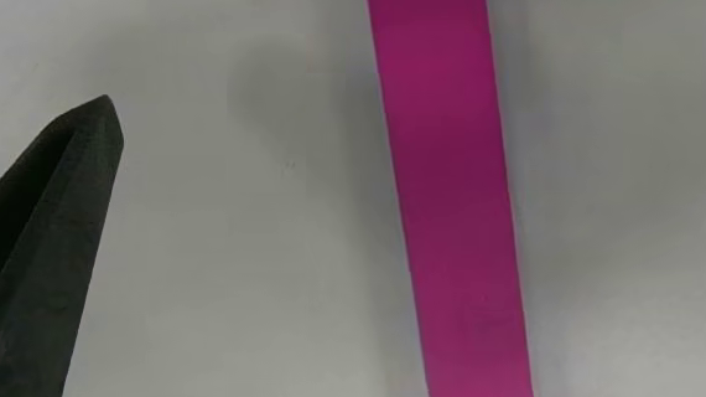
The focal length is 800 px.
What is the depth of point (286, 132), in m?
0.151
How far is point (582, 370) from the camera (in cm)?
16.5
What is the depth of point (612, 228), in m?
0.159
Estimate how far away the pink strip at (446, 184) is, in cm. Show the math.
Physical size ≈ 1.9 cm
Edges: (398, 190), (505, 177)
Apparent size = sqrt((505 - 398)^2 + (190 - 177)^2) = 108 px
Distance from the camera = focal length * physical size / apparent size = 800 * 1.9 / 108 = 14.1 cm
